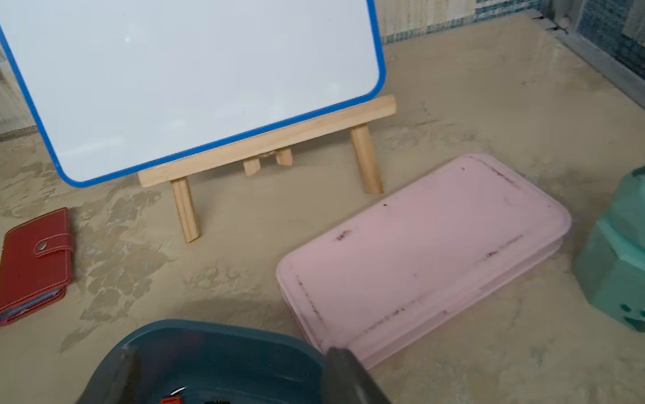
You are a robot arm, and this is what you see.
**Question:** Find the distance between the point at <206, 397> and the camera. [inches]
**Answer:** around 11.1 inches

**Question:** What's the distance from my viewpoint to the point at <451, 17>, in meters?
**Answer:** around 0.569 meters

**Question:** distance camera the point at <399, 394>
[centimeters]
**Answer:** around 28.3 centimeters

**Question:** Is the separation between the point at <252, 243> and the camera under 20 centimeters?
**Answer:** nope

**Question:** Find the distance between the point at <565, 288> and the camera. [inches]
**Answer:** around 12.6 inches

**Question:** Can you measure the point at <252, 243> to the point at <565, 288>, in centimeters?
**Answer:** around 23.2 centimeters

